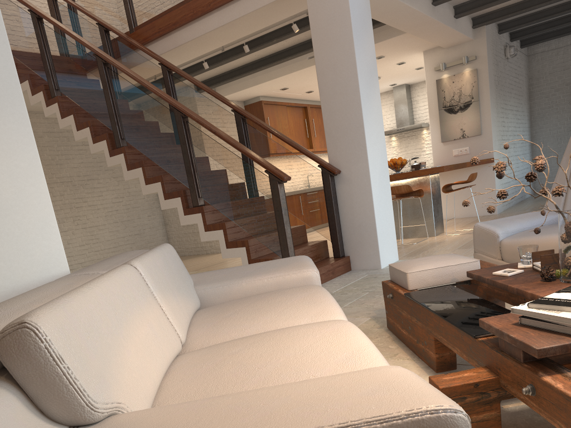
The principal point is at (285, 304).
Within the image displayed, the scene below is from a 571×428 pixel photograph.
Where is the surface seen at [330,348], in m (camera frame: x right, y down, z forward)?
(0.14, 0.13, 1.46)

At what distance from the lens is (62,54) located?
5517 millimetres

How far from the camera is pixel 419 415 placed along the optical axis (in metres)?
0.81

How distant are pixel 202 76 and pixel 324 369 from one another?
8115 mm

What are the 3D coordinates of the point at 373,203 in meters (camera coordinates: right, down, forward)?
(0.88, -1.01, 4.85)

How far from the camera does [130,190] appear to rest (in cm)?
941

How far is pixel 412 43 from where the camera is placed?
7494 millimetres

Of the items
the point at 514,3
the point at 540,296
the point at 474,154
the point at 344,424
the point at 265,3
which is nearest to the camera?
the point at 344,424

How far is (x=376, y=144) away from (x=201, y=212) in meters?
1.88

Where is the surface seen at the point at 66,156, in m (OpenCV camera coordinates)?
(-3.77, -2.55, 8.38)

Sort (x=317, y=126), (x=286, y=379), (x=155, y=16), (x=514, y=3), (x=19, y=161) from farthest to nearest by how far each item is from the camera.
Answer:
1. (x=317, y=126)
2. (x=514, y=3)
3. (x=155, y=16)
4. (x=19, y=161)
5. (x=286, y=379)

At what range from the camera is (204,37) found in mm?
5827

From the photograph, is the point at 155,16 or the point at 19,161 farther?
the point at 155,16

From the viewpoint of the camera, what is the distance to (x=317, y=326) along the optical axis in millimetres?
1747

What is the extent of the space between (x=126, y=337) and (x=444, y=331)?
1.29 m

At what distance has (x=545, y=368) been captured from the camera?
1398mm

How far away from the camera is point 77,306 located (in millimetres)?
1185

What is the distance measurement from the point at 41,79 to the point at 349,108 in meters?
3.99

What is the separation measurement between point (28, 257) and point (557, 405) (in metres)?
2.10

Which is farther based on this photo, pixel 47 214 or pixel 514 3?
pixel 514 3

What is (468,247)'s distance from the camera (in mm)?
5394

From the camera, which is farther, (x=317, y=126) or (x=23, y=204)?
(x=317, y=126)

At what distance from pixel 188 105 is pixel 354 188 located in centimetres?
239
